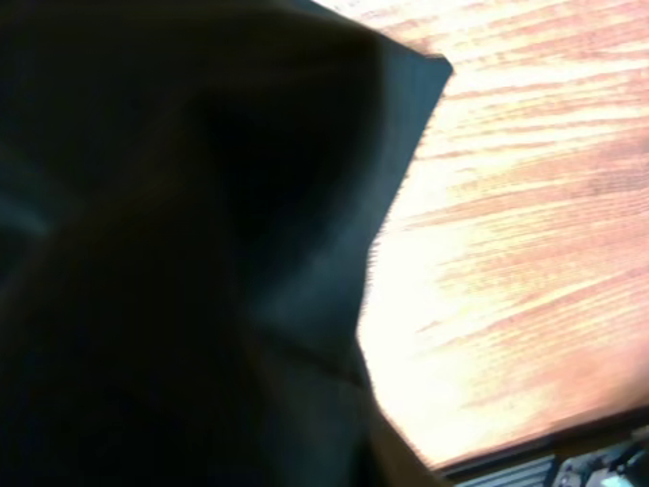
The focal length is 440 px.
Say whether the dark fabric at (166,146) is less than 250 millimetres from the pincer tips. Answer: yes
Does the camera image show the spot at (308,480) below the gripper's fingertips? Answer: yes
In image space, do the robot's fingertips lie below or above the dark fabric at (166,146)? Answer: below
